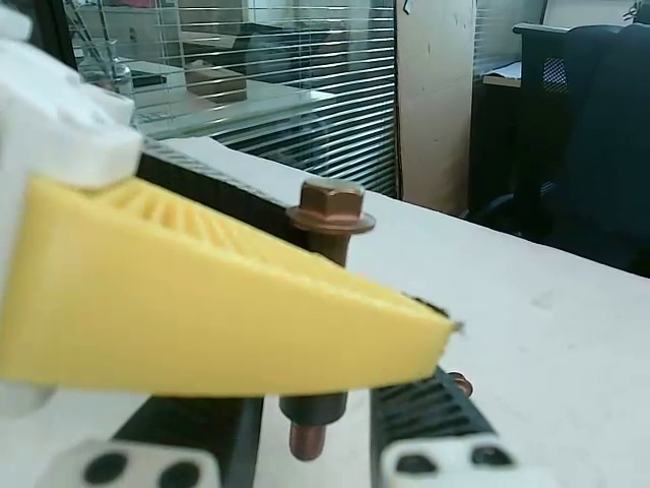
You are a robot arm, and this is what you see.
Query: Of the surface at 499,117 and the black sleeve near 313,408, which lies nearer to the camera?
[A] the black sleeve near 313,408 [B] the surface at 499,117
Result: [A] the black sleeve near 313,408
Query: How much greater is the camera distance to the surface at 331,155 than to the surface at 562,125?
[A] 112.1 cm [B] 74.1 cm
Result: [B] 74.1 cm
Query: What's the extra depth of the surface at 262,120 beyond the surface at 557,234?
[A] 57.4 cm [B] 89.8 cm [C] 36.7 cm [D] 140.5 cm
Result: [A] 57.4 cm
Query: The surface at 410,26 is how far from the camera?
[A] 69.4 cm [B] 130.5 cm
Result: [B] 130.5 cm
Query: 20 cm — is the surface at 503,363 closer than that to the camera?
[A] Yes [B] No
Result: [B] No
